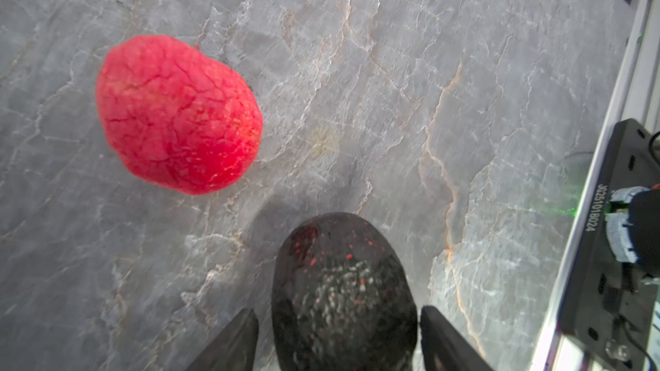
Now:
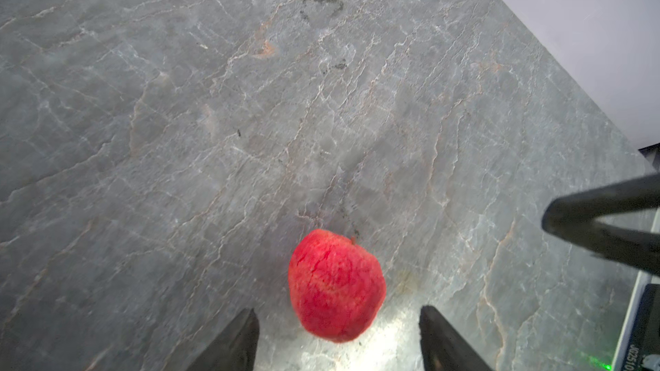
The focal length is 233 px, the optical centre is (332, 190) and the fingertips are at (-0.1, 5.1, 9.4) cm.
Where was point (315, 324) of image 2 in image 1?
[128, 151]
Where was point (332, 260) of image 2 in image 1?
[132, 48]
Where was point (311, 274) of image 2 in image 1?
[106, 78]
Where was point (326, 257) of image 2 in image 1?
[125, 48]
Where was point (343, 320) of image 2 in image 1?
[164, 134]
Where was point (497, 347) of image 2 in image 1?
[446, 202]
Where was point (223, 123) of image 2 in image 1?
out of view
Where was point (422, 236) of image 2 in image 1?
[341, 87]
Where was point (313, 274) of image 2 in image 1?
[107, 76]
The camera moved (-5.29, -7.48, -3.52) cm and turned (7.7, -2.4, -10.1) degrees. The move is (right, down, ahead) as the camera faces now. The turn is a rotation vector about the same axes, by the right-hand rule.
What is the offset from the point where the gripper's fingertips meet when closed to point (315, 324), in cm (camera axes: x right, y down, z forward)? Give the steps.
In image 1: (128, 151)
Lens distortion: small
Without the rotation = (128, 151) rotated by (-7.7, 2.4, 10.1) degrees = (156, 151)
Shift in y = 151 - 324 = -173 px
Pixels from centre = 151 - 190 = -39 px
Depth = (focal length × move down - pixels from centre × move ahead) / shift = (233 × (-7.48) - (-39) × (-3.52)) / (-173) = (-1742.84 - 137.28) / (-173) = -1880.12 / (-173) = 10.9 cm
Right of the camera ≈ -0.8 cm
Down from the camera ≈ 5.9 cm
Offset = (right, down, depth) - fingertips = (-0.8, 5.9, 10.9) - (-0.1, 5.1, 9.4) = (-0.7, 0.8, 1.5) cm
If I closed now, would that point be between the fingertips? maybe
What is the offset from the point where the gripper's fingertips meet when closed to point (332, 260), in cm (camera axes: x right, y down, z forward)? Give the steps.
In image 1: (132, 48)
Lens distortion: small
Without the rotation = (132, 48) rotated by (-7.7, 2.4, 10.1) degrees = (184, 64)
Shift in y = 64 - 260 = -196 px
Pixels from centre = 64 - 190 = -126 px
Depth = (focal length × move down - pixels from centre × move ahead) / shift = (233 × (-7.48) - (-126) × (-3.52)) / (-196) = (-1742.84 - 443.52) / (-196) = -2186.36 / (-196) = 11.2 cm
Right of the camera ≈ 0.0 cm
Down from the camera ≈ 3.1 cm
Offset = (right, down, depth) - fingertips = (0.0, 3.1, 11.2) - (-0.1, 5.1, 9.4) = (0.1, -2.0, 1.8) cm
If I closed now, would that point be between the fingertips? no
